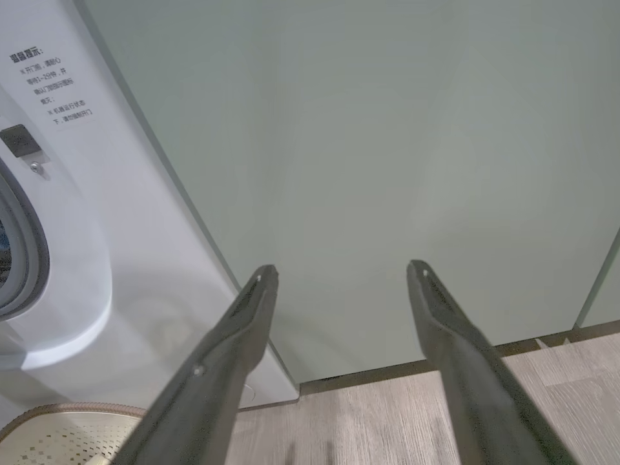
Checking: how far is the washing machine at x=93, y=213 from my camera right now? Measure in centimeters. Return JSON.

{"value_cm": 27.1}

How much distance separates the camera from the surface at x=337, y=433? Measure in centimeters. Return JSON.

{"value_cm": 46.7}

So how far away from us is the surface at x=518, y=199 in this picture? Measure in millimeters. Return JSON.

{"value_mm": 275}

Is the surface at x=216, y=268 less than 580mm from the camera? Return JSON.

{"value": true}

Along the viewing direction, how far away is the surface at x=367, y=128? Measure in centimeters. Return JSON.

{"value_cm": 23.2}

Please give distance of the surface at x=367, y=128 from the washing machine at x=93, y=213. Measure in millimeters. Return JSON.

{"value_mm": 230}

